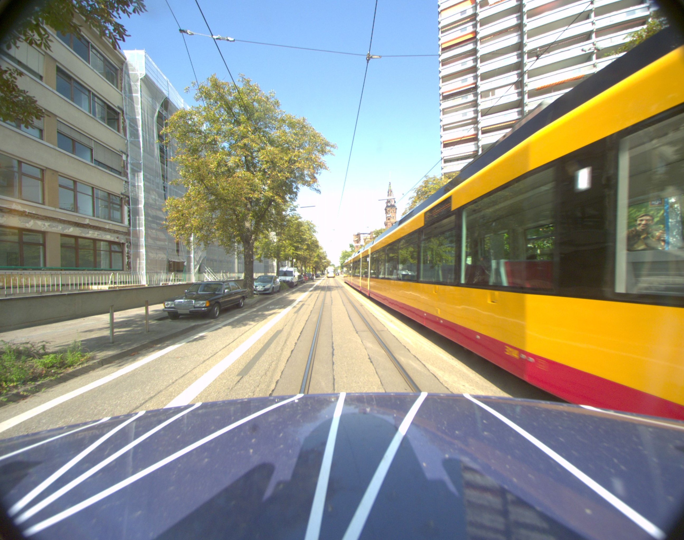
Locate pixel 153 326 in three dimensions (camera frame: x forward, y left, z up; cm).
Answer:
(814, 641, -182)

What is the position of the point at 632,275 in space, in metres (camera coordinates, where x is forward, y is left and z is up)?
(1.87, -2.25, -0.02)

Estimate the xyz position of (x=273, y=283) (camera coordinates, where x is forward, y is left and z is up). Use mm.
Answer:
(19723, 5744, -852)

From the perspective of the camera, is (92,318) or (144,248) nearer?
(92,318)

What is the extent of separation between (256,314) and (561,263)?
10.1m

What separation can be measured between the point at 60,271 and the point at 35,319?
13.1 m

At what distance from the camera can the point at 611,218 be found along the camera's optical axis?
3.93 meters

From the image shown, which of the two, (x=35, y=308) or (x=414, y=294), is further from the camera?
(x=35, y=308)

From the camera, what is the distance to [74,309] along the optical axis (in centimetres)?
871

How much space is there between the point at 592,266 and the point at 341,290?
1746 cm

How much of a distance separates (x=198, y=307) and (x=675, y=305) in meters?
10.4

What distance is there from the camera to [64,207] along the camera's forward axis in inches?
741

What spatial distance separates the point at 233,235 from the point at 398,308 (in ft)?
40.2

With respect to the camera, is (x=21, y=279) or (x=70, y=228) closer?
(x=21, y=279)

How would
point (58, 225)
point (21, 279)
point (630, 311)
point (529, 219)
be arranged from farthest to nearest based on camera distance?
1. point (58, 225)
2. point (21, 279)
3. point (529, 219)
4. point (630, 311)

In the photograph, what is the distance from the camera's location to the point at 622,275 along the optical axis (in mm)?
1836

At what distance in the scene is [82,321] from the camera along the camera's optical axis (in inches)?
353

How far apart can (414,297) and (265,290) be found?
48.9 feet

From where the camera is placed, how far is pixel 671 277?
1884 millimetres

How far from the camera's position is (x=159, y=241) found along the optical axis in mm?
23664

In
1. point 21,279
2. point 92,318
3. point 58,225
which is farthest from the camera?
point 58,225

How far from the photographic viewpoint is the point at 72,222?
56.4ft

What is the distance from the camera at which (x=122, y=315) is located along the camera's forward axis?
10.2m
